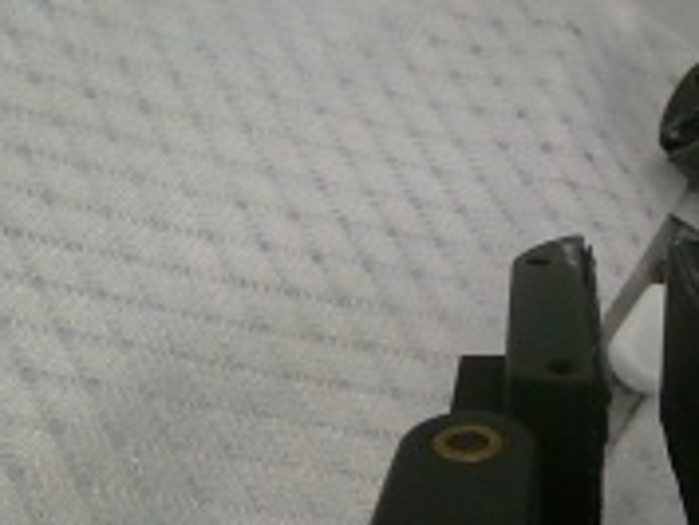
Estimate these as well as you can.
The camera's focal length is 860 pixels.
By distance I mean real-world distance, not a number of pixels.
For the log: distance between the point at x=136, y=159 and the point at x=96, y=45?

about 20 millimeters

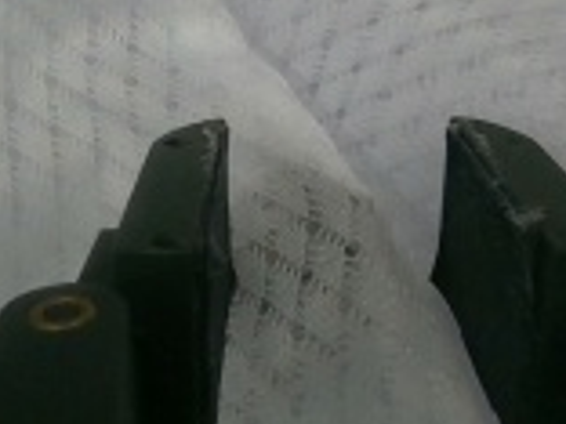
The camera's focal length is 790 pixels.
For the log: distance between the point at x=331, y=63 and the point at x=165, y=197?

about 48 millimeters

